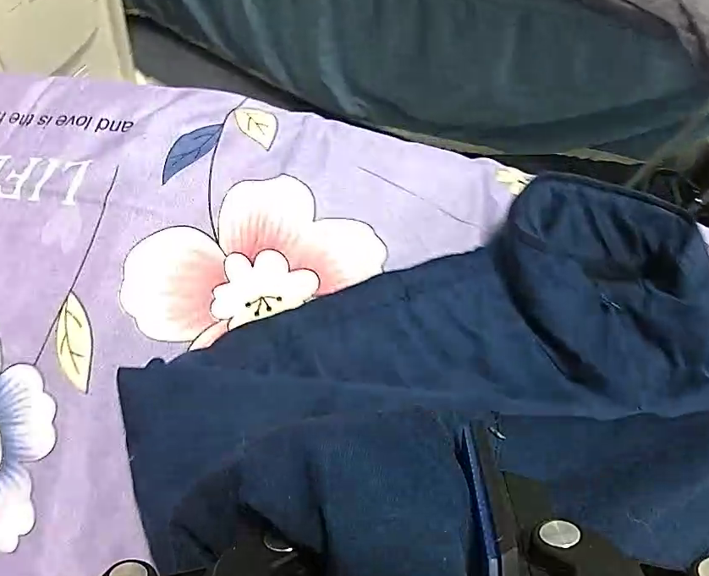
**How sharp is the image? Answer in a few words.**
Slightly soft and grainy

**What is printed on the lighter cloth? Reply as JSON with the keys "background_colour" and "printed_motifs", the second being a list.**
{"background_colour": "light purple", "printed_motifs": ["flowers", "leaves", "stems", "lettering"]}

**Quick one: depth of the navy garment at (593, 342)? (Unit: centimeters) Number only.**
30.4

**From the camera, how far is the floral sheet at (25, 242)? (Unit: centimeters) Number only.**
29.7

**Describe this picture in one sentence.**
A dark blue piece of clothing lies on a purple cloth printed with flowers, with black gripper parts at the bottom edge and dark green fabric behind.

